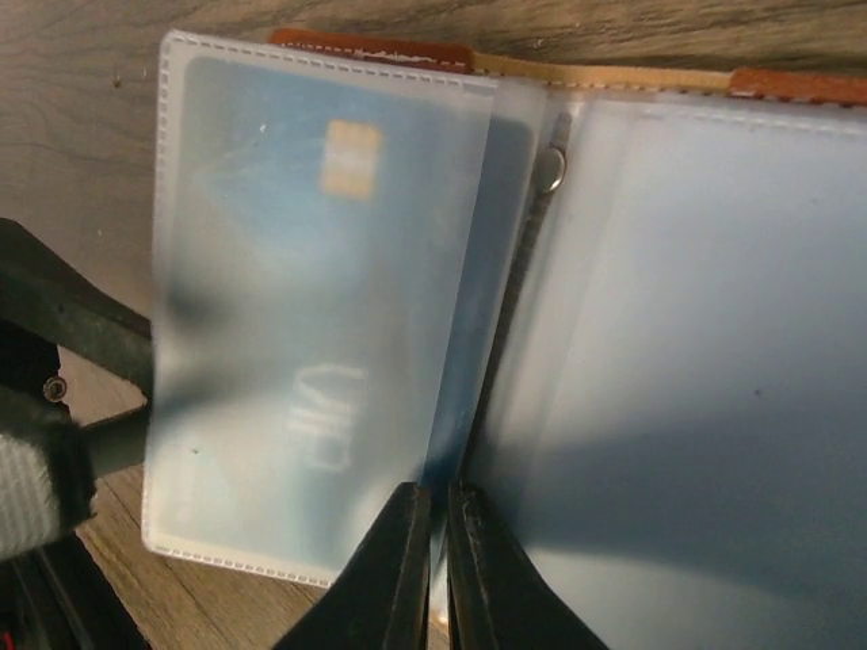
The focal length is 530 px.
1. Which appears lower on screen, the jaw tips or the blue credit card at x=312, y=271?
The jaw tips are lower in the image.
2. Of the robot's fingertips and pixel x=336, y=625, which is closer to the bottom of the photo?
Pixel x=336, y=625 is closer to the bottom edge than the robot's fingertips.
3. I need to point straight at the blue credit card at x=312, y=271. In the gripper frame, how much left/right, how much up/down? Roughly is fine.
Move the gripper 2 centimeters to the left and 4 centimeters up.
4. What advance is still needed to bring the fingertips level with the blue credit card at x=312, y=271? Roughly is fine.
~1 centimeter.
